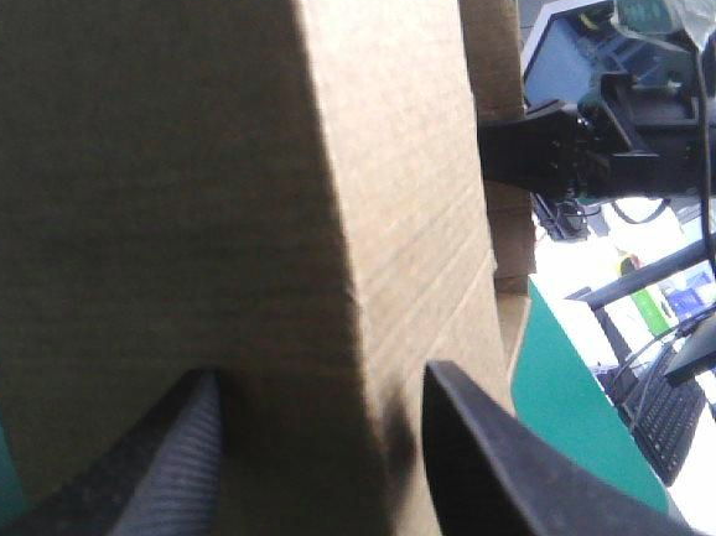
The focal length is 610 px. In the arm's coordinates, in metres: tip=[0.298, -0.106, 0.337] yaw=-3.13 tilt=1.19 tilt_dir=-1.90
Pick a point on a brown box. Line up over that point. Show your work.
Brown box: at (183, 176)
Where the gripper would land: (322, 408)
Error right in the picture ≈ -0.043 m
Error up in the picture ≈ 0.027 m
Picture right, in the arm's axes = (cos(yaw), sin(yaw)) = (cos(-3.13), sin(-3.13)) = (-1.000, -0.012)
Picture up, in the arm's axes = (-sin(yaw), cos(yaw)) = (0.012, -1.000)
Move = error right × picture right + error up × picture up = -0.043 × (-1.000, -0.012) + 0.027 × (0.012, -1.000) = (0.043, -0.026) m
Goal = tip + move = (0.298, -0.106) + (0.043, -0.026) = (0.341, -0.132) m
Length of the move = √(0.043² + (-0.026)²) = 0.050 m
Lined up before moving (within 0.02 m)? 0.050 ≥ 0.02, so no
